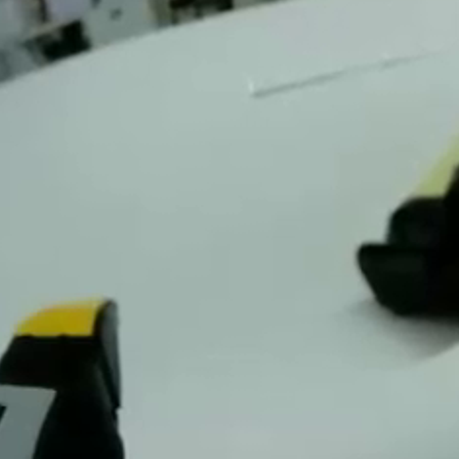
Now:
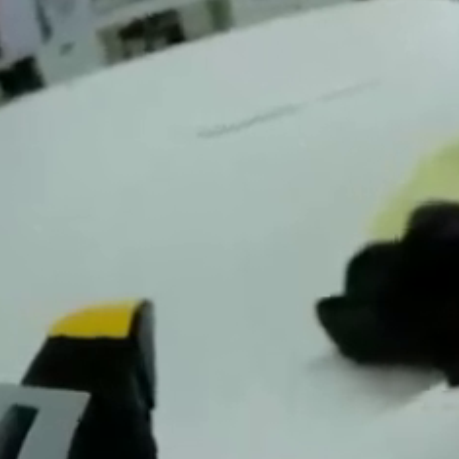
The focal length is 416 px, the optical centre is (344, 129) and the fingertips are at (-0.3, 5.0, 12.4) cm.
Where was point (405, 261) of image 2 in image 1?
[448, 215]
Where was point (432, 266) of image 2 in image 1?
out of view
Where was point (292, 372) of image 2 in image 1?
[326, 321]
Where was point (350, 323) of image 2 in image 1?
[390, 271]
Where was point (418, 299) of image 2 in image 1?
out of view
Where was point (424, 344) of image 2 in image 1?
out of view
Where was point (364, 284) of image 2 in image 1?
[406, 233]
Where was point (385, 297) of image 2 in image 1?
[427, 249]
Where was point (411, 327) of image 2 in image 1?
[450, 278]
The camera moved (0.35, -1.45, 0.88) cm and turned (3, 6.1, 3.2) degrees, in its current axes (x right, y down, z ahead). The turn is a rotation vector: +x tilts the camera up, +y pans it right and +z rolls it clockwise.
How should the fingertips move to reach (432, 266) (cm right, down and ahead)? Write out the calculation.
In image 1: out of view, so can't triangulate
Estimated depth ~ 19.6 cm
Right of the camera ~ 4.4 cm
Down from the camera ~ 6.8 cm
From the fingertips = (right, down, depth) - fingertips = (4.4, 6.8, 19.6) - (-0.3, 5.0, 12.4) = (4.7, 1.8, 7.2) cm
Between the fingers? no
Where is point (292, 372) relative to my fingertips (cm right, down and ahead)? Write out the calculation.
In image 1: (326, 321)
Lens distortion: too large to triangulate
Estimated depth ~ 20.2 cm
Right of the camera ~ -2.9 cm
Down from the camera ~ 13.5 cm
From the fingertips = (right, down, depth) - fingertips = (-2.9, 13.5, 20.2) - (-0.3, 5.0, 12.4) = (-2.6, 8.5, 7.8) cm
Between the fingers? no
